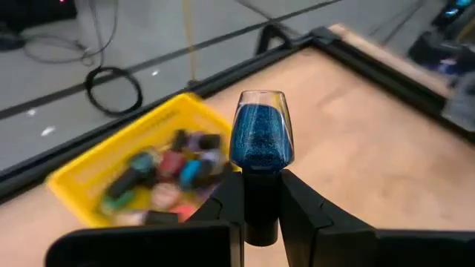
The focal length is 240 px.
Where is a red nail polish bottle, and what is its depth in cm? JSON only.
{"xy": [174, 160], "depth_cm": 23.9}
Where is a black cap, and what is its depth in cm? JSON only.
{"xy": [210, 140], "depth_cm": 25.3}
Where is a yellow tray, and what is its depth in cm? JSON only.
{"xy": [78, 182], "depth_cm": 20.1}
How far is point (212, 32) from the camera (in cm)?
208.6
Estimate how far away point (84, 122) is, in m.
1.267
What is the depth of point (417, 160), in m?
0.356
